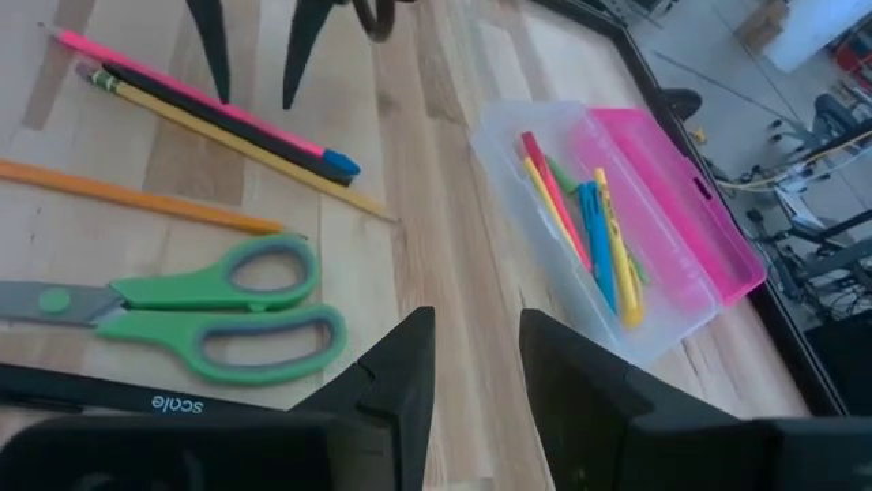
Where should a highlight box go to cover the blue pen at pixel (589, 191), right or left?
right
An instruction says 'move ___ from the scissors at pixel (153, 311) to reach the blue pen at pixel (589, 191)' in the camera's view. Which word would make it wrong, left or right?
left
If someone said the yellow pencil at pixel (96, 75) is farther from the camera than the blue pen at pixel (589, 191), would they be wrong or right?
wrong
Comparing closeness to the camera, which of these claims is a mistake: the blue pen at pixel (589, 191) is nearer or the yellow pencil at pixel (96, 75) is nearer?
the blue pen is nearer
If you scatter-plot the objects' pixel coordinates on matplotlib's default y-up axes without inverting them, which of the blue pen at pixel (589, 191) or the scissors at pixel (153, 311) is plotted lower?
the blue pen
